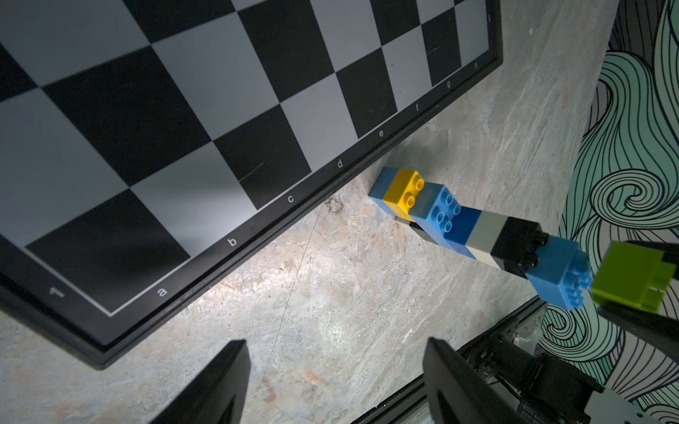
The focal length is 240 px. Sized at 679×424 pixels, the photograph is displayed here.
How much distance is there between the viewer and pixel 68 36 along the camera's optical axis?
0.09m

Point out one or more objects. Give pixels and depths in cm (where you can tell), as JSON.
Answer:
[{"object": "giraffe", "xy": [440, 216], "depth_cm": 20.3}, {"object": "green brick", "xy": [632, 281]}]

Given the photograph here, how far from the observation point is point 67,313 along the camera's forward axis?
102 millimetres

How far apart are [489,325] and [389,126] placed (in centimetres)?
46.3

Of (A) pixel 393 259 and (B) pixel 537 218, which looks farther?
(B) pixel 537 218

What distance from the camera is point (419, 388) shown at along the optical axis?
14.20 inches

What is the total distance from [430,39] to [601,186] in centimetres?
63.9

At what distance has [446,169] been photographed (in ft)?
0.93

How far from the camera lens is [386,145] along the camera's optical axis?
0.558 ft

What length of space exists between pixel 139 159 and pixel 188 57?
4.7 cm

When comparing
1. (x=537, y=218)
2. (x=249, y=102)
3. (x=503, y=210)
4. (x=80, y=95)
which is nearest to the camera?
(x=80, y=95)

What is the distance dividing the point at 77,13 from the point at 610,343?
0.94 metres

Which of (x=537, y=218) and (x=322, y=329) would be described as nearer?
(x=322, y=329)

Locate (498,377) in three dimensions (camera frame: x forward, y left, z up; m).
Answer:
(0.435, -0.300, -0.278)

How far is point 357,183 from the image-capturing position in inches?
8.56

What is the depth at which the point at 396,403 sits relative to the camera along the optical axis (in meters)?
0.34

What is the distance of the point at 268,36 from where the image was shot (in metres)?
0.12

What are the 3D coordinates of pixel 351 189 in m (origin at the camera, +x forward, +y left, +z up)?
(0.215, -0.015, 0.022)
